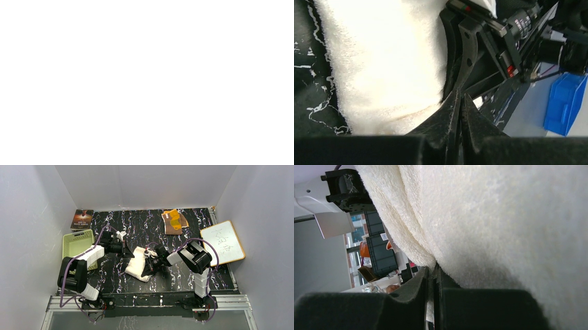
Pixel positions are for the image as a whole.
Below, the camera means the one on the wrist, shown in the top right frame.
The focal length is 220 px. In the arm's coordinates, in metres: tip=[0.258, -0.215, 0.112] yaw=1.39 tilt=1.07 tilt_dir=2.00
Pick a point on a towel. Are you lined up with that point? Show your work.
Towel: pixel (382, 34)
Going straight down, the gripper lands at: (385, 72)
Gap right in the image ≈ 0.002 m
Gap up in the image ≈ 0.033 m
Image right, in the arm's axes = (cos(yaw), sin(yaw)) = (cos(1.39), sin(1.39)) = (0.180, 0.984)
Image up, in the arm's axes = (-sin(yaw), cos(yaw)) = (-0.984, 0.180)
Move = gap right * image right + gap up * image up = 0.002 * (0.180, 0.984) + 0.033 * (-0.984, 0.180) = (-0.032, 0.008) m
Goal = tip + move = (0.258, -0.215) + (-0.032, 0.008) = (0.226, -0.207) m
Distance to move = sqrt((-0.032)^2 + 0.008^2) = 0.033 m
Lined up (within 0.02 m)? 0.033 >= 0.02, so no
